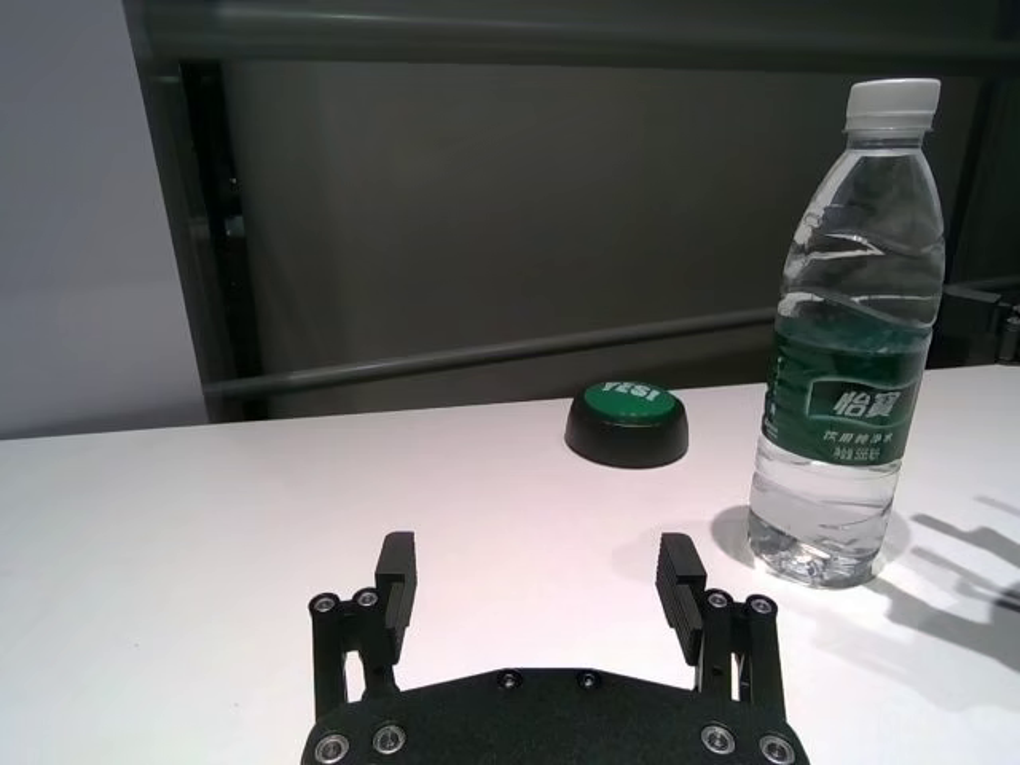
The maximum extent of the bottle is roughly 22.2cm.
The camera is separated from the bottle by 25.0cm.
